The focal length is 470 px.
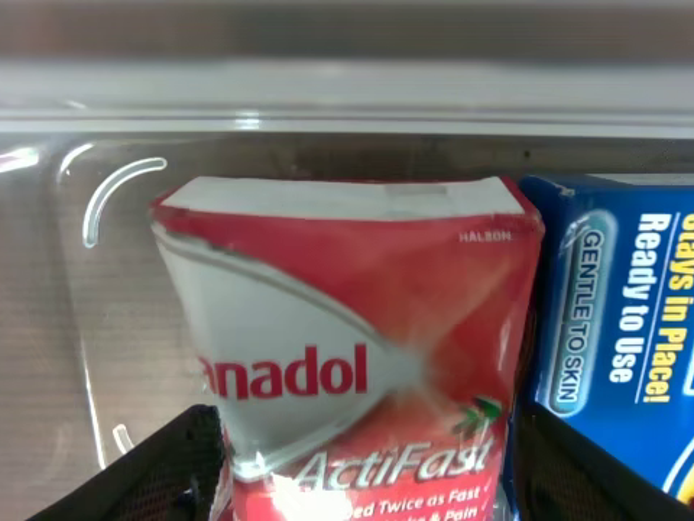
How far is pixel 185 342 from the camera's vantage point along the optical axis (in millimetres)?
133

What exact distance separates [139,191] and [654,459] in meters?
0.139

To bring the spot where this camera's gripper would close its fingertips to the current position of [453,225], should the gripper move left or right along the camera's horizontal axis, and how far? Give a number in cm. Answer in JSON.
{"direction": "right", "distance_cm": 1.7}

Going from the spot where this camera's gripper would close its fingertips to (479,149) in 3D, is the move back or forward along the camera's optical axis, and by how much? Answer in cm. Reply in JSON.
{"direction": "forward", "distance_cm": 2.2}

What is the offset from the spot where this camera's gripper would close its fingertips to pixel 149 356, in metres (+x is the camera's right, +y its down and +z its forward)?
(-0.057, -0.006, 0.039)

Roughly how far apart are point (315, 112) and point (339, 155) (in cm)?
1.2

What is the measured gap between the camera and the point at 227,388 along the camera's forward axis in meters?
0.080

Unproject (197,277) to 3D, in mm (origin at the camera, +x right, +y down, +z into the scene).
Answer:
(-24, 3, 76)

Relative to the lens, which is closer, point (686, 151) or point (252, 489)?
point (252, 489)

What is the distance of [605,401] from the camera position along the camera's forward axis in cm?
9.8

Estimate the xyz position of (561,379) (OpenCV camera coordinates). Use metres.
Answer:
(0.045, 0.025, 0.097)

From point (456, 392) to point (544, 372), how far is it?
0.083 ft

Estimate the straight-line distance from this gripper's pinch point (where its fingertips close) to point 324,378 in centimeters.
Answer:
2.1

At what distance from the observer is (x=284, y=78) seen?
0.112 meters

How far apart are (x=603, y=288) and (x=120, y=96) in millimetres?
117

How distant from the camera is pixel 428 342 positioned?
0.263 ft

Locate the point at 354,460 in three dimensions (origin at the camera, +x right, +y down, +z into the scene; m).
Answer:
(0.001, 0.036, 0.084)

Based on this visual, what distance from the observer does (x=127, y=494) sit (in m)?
0.061

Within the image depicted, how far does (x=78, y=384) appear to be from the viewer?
0.451 ft

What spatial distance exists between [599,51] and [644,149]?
0.089ft

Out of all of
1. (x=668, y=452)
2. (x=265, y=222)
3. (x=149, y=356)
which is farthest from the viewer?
(x=149, y=356)

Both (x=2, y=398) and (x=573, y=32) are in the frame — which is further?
(x=2, y=398)

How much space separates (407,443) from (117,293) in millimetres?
89

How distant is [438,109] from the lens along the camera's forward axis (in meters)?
0.114

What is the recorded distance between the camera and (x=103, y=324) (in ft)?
0.432

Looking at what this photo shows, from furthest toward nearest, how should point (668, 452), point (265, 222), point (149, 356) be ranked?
point (149, 356)
point (668, 452)
point (265, 222)

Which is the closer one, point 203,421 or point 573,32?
point 203,421
